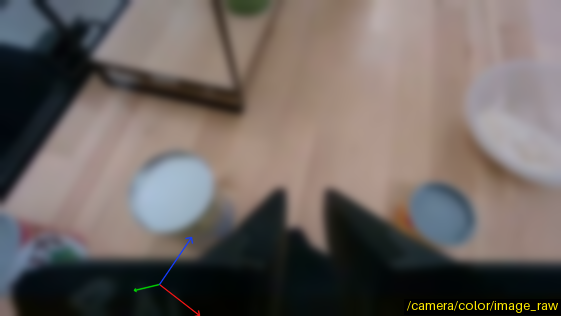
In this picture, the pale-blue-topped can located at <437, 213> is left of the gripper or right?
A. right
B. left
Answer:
A
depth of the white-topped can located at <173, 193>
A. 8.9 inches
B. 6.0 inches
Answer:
A
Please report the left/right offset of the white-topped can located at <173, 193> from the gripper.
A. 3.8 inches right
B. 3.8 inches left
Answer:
B
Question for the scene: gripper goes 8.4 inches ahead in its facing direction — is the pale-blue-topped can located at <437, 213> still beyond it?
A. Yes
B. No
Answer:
B
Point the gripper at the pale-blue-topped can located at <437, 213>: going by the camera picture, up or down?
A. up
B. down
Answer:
B
